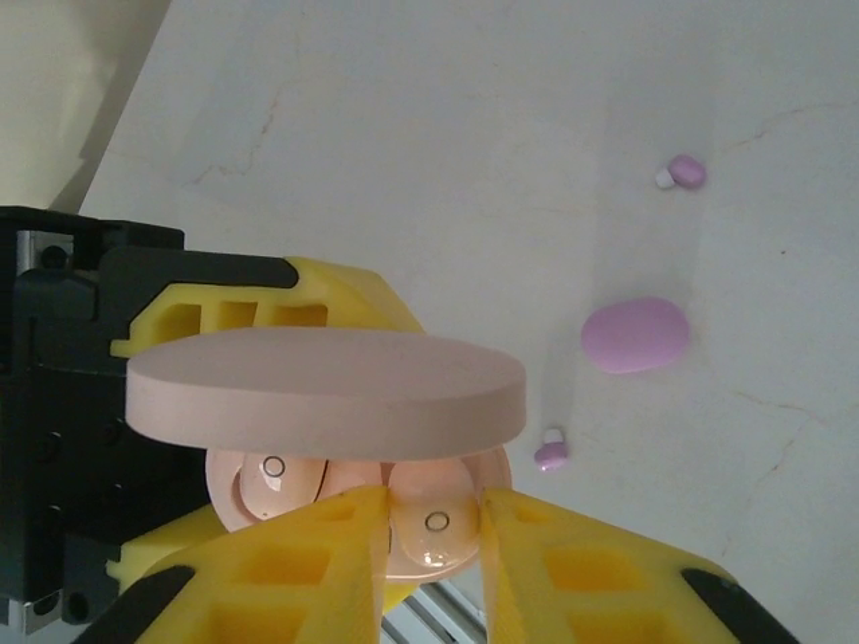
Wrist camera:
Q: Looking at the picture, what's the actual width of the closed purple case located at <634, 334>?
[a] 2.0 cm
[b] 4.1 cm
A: [b] 4.1 cm
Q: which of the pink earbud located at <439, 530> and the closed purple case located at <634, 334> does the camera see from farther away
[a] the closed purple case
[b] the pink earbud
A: [a] the closed purple case
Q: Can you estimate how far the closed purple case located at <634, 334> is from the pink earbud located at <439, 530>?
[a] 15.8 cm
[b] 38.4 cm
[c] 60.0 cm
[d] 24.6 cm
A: [d] 24.6 cm
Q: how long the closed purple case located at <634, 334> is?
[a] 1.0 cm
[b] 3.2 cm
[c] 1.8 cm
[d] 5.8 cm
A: [d] 5.8 cm
